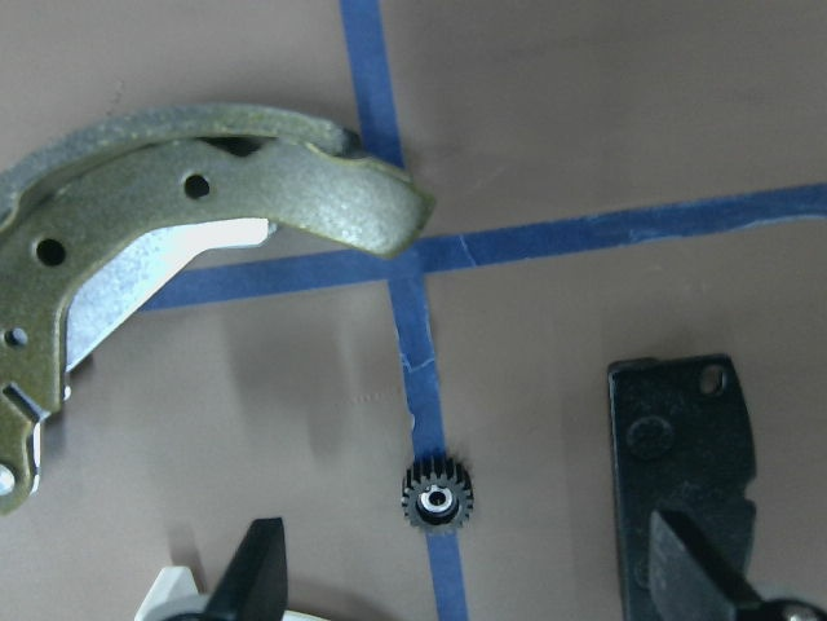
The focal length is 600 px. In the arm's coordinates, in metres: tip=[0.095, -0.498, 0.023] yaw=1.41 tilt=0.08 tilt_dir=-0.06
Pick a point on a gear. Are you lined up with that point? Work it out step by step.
Gear: at (437, 494)
Going straight down, the gripper lands at: (458, 490)
Gap right in the picture ≈ -0.007 m
Gap up in the picture ≈ -0.002 m
Picture right, in the arm's axes = (cos(yaw), sin(yaw)) = (cos(1.41), sin(1.41)) = (0.160, 0.987)
Picture up, in the arm's axes = (-sin(yaw), cos(yaw)) = (-0.987, 0.160)
Move = gap right × picture right + gap up × picture up = -0.007 × (0.160, 0.987) + (-0.002) × (-0.987, 0.160) = (0.001, -0.007) m
New position = tip + move = (0.095, -0.498) + (0.001, -0.007) = (0.096, -0.505) m
Distance to move = √(0.001² + (-0.007)²) = 0.007 m
Lined up (within 0.02 m)? 0.007 < 0.02, so yes
